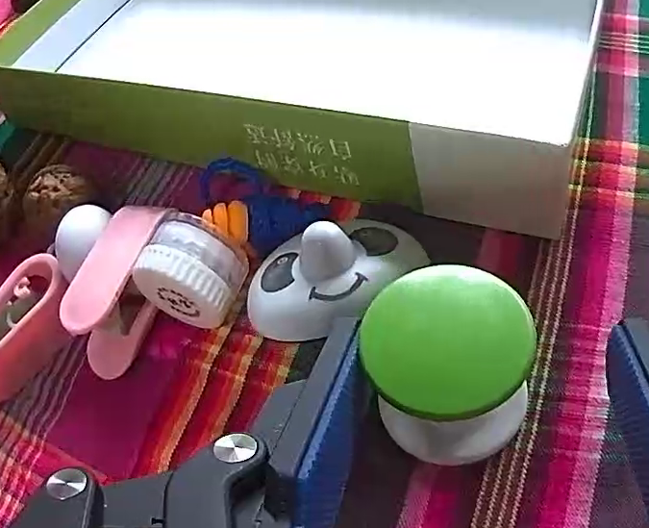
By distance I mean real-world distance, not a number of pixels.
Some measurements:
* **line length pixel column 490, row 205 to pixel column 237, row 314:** 0.074 m
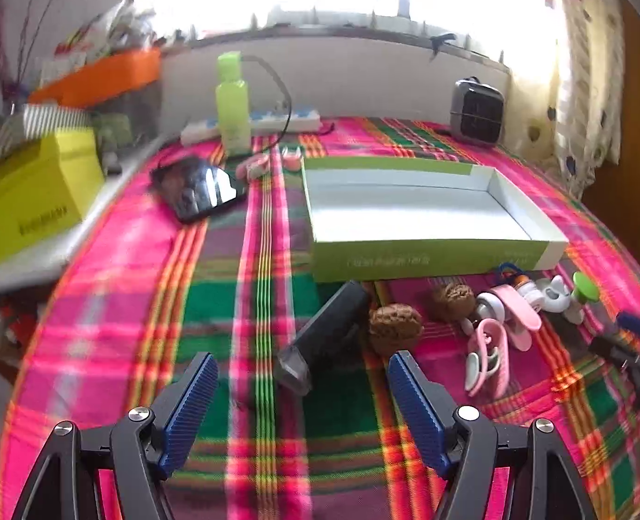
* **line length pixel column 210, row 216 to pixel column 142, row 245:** 0.073 m
